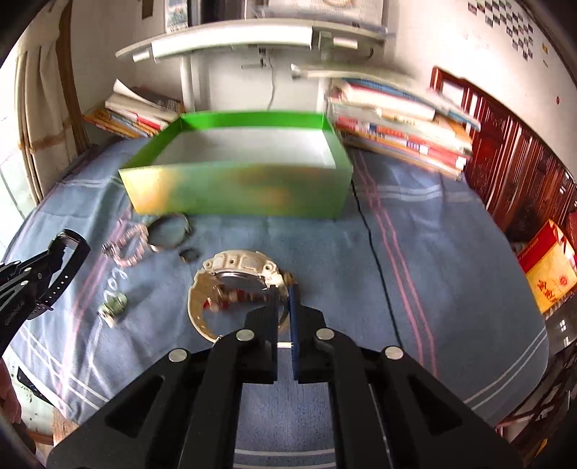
**From where this photo was taken, how far away is the spot at pixel (207, 179)? Reply in plain English.**
22.3 centimetres.

**How far off is the spot at pixel (348, 376) from whoever took this picture? Reply in plain English.**
5.6 centimetres.

**Is the spot at pixel (445, 293) nearer than 10 centimetres to the camera or not?**
no

**If I'm looking through this camera, how far away is the white watch seen at (234, 267)? Reply in plain English.**
Depth: 13.7 centimetres.

**please estimate depth for the spot at pixel (198, 367)
Reply in plain English.**
The depth is 6.5 centimetres.

